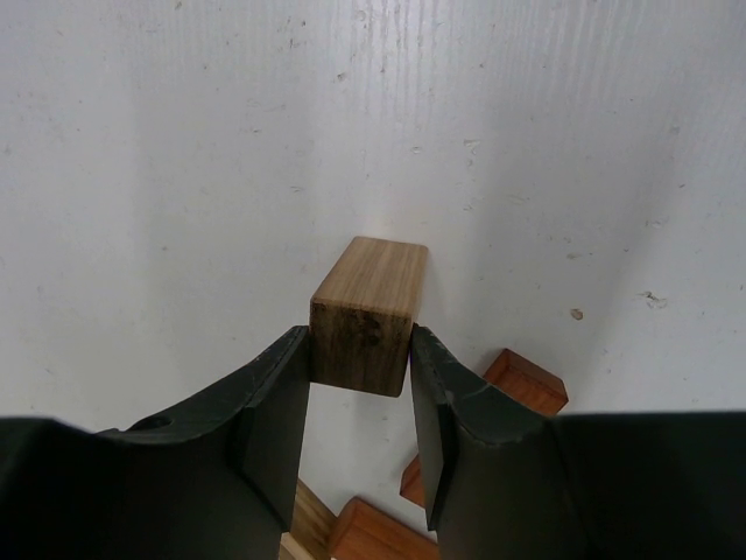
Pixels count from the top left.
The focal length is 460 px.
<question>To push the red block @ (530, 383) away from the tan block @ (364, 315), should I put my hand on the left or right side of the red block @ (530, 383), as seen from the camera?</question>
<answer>left</answer>
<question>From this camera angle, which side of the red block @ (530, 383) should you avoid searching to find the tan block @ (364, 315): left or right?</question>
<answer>right</answer>
